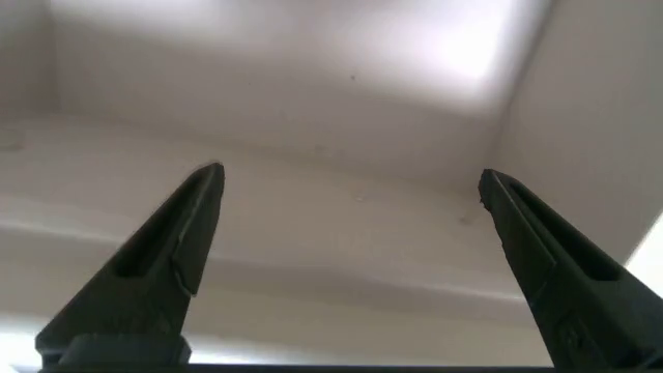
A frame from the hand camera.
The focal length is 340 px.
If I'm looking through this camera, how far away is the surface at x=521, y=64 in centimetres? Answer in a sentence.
The camera is separated from the surface at x=521, y=64 by 22.5 cm.
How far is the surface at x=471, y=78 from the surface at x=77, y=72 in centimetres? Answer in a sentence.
The segment joining the surface at x=471, y=78 and the surface at x=77, y=72 has a length of 26.2 cm.
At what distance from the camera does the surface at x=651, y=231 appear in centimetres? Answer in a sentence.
The camera's distance to the surface at x=651, y=231 comes out to 13.7 cm.
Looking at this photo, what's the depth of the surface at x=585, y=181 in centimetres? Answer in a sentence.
From where the picture was taken, the surface at x=585, y=181 is about 17.1 cm away.
